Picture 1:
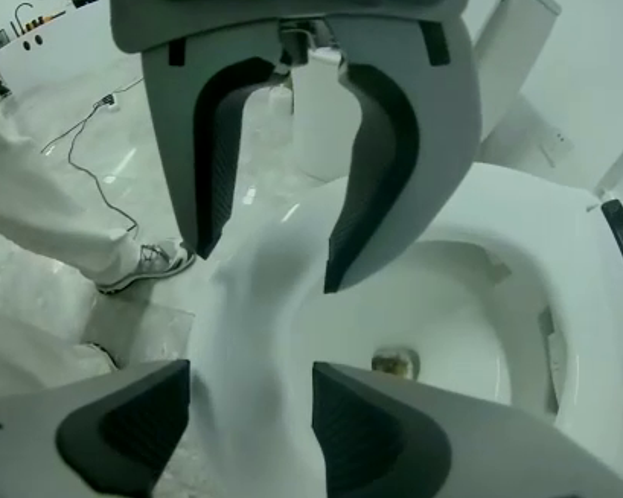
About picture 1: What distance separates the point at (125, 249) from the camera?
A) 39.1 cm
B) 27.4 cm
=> A)
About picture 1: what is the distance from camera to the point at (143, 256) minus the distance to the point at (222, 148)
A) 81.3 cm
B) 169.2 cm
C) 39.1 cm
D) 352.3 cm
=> C)
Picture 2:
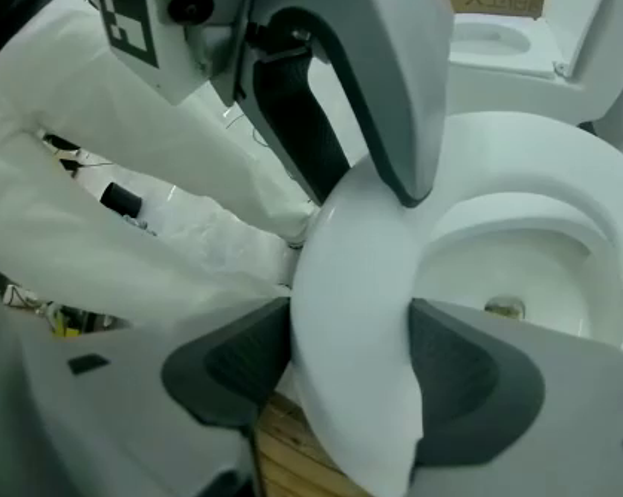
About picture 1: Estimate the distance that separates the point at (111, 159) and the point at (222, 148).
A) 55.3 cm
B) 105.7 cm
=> B)
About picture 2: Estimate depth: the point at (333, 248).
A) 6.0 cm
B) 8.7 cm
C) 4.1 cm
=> B)
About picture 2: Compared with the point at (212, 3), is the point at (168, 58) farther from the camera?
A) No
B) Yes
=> B)
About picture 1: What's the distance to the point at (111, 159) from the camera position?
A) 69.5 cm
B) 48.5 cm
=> A)
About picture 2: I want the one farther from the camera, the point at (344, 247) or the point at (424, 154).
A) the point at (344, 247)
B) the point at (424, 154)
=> A)
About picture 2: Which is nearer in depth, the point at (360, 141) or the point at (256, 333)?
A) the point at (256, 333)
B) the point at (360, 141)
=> A)
